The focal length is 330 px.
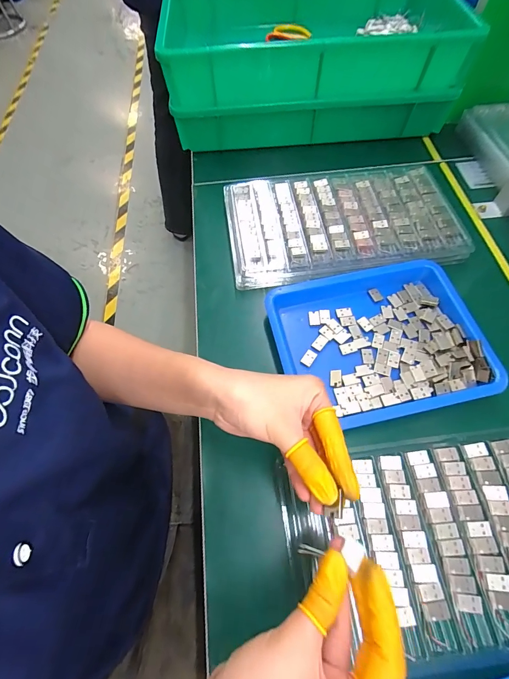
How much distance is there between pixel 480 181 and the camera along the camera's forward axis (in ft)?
1.641

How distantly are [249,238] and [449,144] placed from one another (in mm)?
399

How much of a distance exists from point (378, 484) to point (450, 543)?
69mm

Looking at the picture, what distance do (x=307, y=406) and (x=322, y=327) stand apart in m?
0.151

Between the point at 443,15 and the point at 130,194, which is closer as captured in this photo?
the point at 443,15

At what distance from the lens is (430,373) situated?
13.65 inches

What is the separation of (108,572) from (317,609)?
6.37 inches

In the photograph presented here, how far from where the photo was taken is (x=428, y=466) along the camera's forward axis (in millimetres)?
311

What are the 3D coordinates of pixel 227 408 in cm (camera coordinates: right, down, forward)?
(-2.0, 5.2, 24.8)

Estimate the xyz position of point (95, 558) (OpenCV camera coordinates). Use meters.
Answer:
(-0.111, 0.154, 0.233)

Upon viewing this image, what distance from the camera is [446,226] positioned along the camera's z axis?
42.1 centimetres

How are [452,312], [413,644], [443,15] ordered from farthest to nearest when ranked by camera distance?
[443,15] > [452,312] > [413,644]

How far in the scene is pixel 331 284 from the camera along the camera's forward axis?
1.291ft

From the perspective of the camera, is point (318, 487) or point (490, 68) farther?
point (490, 68)

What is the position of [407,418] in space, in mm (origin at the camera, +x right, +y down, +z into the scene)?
(148, 77, 322)

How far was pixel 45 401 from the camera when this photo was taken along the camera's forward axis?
213mm

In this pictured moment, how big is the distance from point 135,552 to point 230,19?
0.851 metres

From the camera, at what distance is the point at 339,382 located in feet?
1.155

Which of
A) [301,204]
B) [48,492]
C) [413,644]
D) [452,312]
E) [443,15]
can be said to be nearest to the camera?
[48,492]

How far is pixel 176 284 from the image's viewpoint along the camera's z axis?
4.503 ft

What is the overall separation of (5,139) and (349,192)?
8.111 ft

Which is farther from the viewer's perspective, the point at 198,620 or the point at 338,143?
the point at 338,143

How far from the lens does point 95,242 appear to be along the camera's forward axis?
1.550 meters
